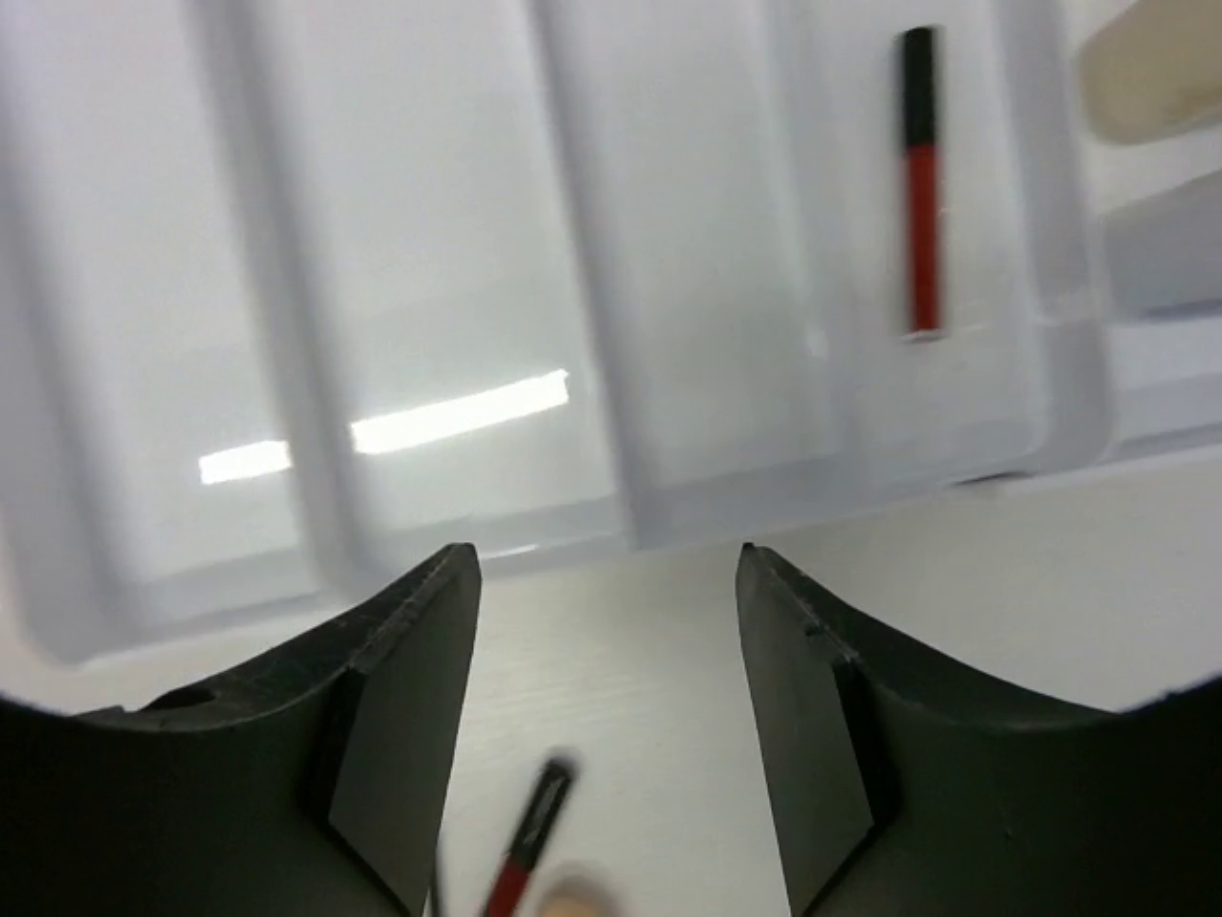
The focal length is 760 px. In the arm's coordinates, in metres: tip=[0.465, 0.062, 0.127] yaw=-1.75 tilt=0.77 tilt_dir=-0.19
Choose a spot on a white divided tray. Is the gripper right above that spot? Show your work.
White divided tray: pixel (575, 287)
Where the gripper would land: (607, 486)
Error right in the picture ≈ -0.011 m
Error up in the picture ≈ 0.070 m
Picture right, in the arm's axes = (cos(yaw), sin(yaw)) = (cos(-1.75), sin(-1.75)) = (-0.178, -0.984)
Picture up, in the arm's axes = (-sin(yaw), cos(yaw)) = (0.984, -0.178)
Move = error right * picture right + error up * picture up = -0.011 * (-0.178, -0.984) + 0.070 * (0.984, -0.178) = (0.071, -0.002) m
Goal = tip + move = (0.465, 0.062) + (0.071, -0.002) = (0.536, 0.060) m
Distance to move = sqrt(0.071^2 + (-0.002)^2) = 0.071 m
Lined up (within 0.02 m)? 0.071 >= 0.02, so no
